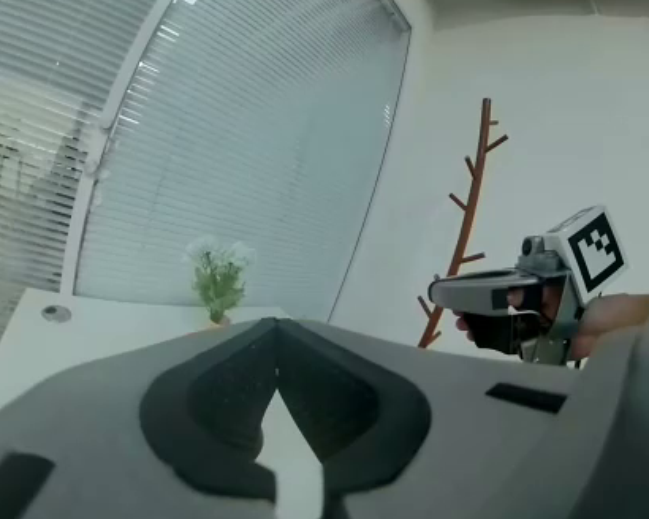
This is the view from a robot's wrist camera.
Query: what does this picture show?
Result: it's a tilted view from a gripper in a white room, with flowers on a table by a window with blinds and someone's hand holding another device on the right.
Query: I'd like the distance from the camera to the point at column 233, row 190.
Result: 25.3 inches
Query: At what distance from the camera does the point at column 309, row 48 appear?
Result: 24.9 inches
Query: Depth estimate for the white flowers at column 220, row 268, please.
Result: 16.0 inches
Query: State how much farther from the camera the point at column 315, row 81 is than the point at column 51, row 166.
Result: 16.9 inches
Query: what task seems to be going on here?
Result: not clear, maybe recording a handheld gripper demo
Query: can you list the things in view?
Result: there are window blinds, a white table, white flowers with green leaves, a brown coat rack, black gripper fingers, and a hand holding a device with a black and white marker on it.
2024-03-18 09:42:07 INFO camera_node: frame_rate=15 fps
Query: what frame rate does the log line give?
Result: the log line gives a frame rate of 15 fps.
